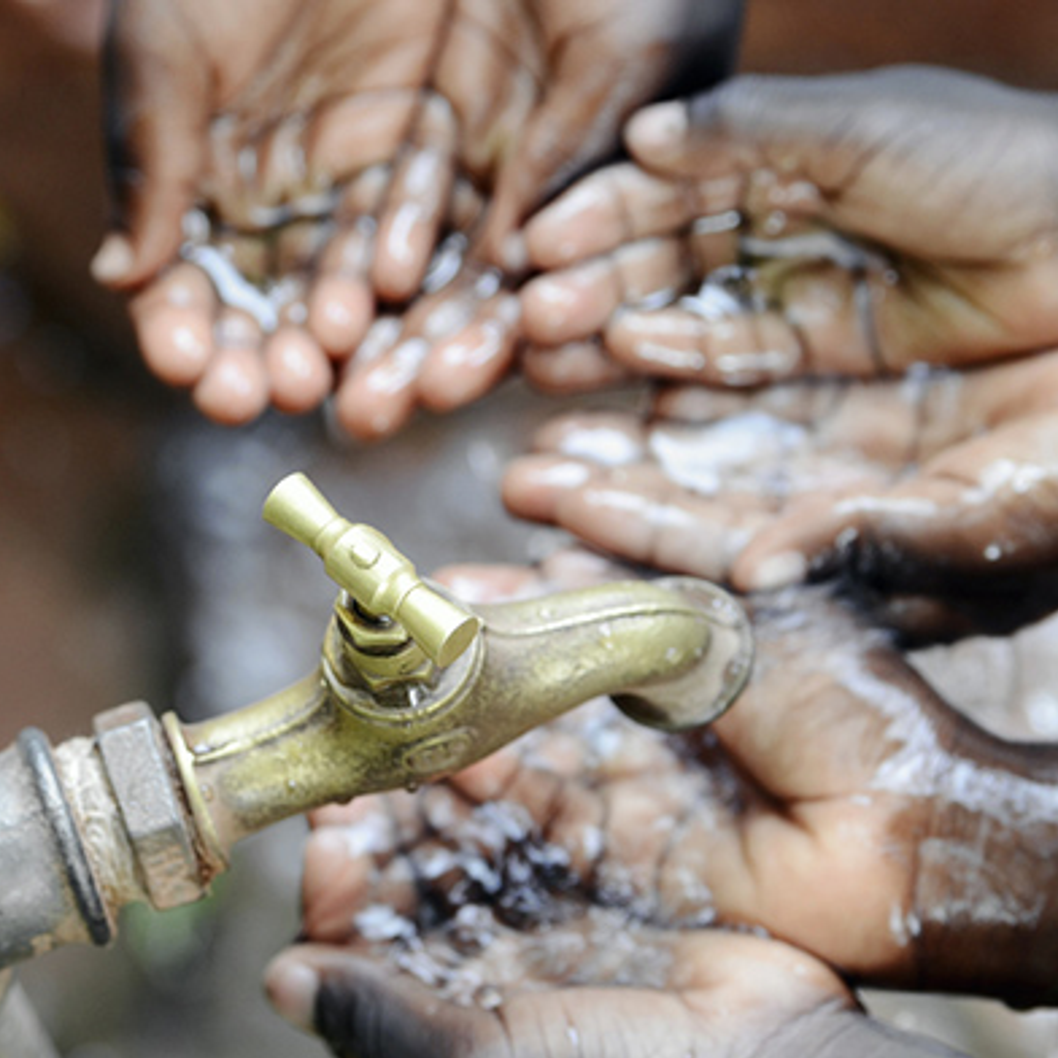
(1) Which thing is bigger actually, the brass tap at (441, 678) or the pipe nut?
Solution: The brass tap
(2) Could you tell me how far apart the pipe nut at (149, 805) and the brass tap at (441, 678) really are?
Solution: About 5.1 cm
